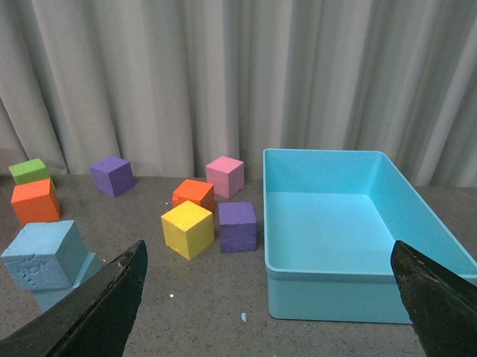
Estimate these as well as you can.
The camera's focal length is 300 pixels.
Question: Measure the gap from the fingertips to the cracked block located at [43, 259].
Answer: roughly 322mm

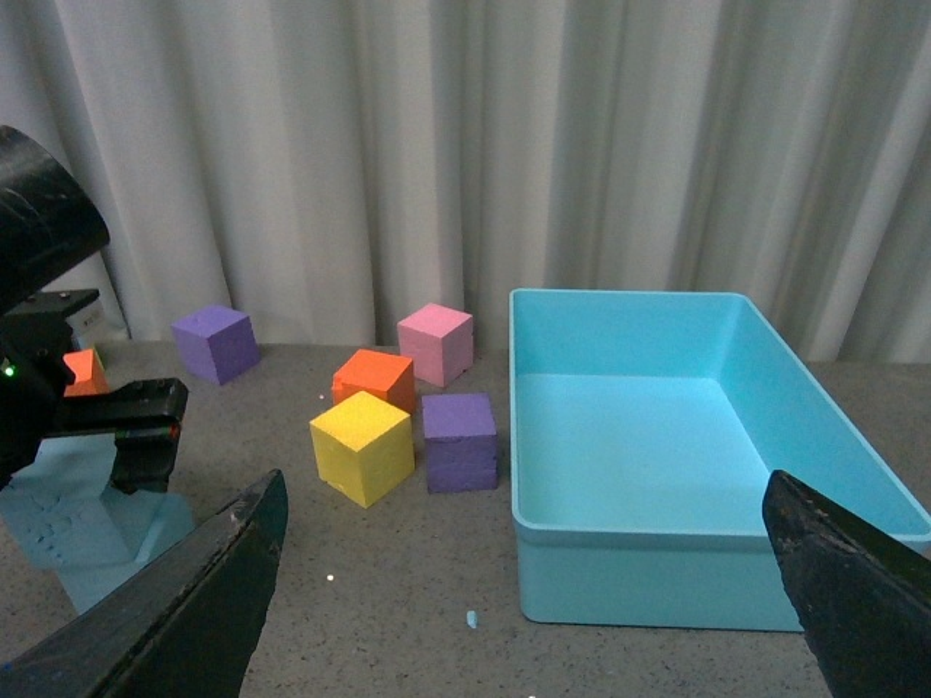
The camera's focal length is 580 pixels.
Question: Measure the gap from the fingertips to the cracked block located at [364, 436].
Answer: roughly 365mm

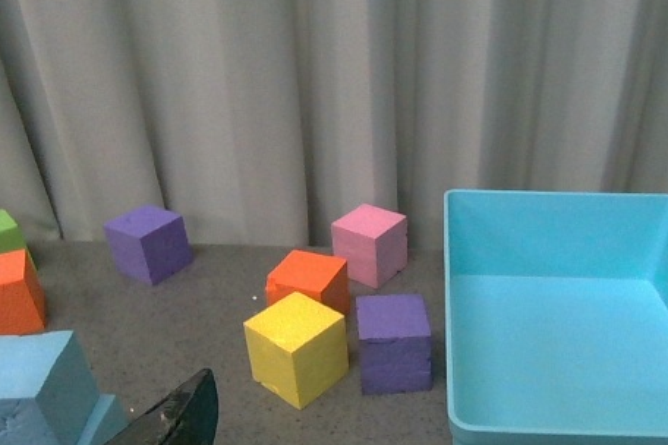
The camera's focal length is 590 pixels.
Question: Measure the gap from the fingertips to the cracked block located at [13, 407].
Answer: roughly 322mm

